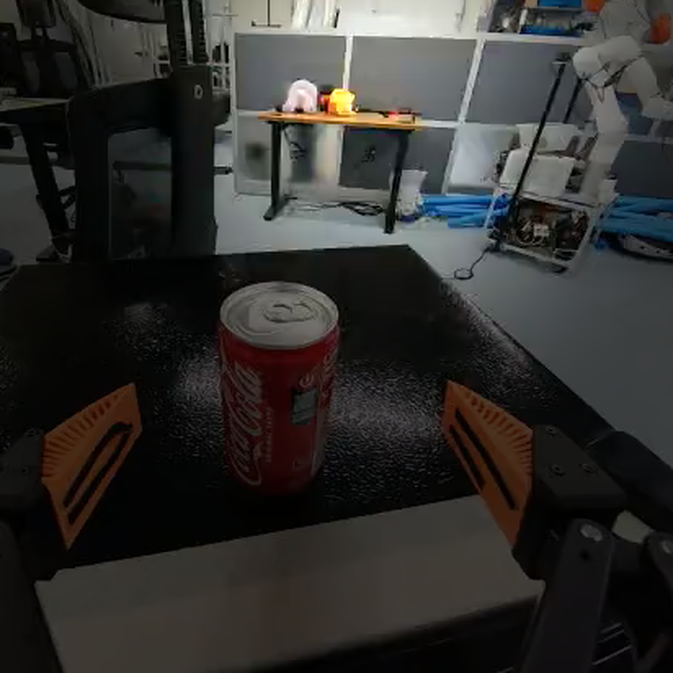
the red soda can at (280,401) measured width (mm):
54
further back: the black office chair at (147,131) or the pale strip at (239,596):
black office chair
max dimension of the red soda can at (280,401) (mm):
115
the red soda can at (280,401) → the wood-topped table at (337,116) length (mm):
2715
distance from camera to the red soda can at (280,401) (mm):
176
